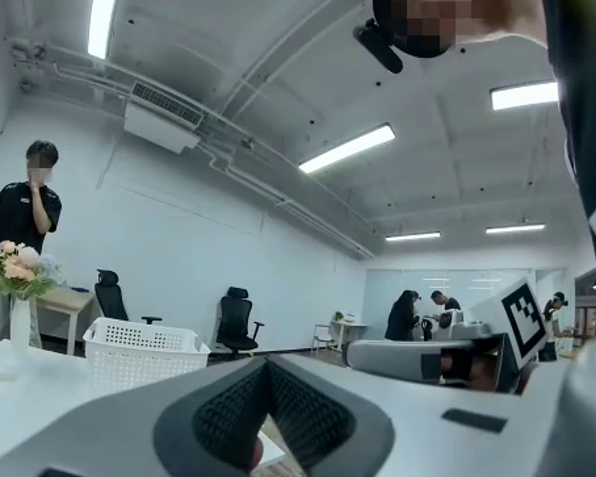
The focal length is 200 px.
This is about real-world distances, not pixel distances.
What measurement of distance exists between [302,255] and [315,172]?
69.66 inches

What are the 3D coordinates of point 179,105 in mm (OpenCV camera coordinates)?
(-1277, -1554, 1799)

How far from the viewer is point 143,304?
2024 mm

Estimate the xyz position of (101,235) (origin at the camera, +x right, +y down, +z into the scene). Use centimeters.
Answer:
(-239.7, -9.0, 175.0)

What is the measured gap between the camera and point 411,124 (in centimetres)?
257.7

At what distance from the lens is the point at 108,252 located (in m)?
1.79

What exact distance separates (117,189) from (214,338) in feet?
8.51

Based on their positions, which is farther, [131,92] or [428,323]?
[428,323]

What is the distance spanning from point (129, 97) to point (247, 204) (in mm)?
2388

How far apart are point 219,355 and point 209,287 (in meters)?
1.14

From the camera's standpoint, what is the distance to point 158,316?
2133 mm

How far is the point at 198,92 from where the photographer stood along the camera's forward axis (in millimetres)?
2118

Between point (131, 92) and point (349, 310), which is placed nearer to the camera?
point (131, 92)

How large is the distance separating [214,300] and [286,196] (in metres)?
2.05

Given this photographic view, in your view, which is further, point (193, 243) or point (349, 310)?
point (349, 310)

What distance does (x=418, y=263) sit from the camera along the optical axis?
5079 millimetres

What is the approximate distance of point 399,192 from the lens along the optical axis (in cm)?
437.4

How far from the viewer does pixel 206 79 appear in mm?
1945

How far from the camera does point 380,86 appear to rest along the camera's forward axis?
83.31 inches

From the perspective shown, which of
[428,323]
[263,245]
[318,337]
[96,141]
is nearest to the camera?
[96,141]

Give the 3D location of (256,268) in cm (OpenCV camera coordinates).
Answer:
(-72.3, 53.2, 340.4)

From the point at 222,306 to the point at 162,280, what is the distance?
3.187 feet

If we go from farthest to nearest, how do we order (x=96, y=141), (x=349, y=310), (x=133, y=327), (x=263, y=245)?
1. (x=349, y=310)
2. (x=263, y=245)
3. (x=96, y=141)
4. (x=133, y=327)
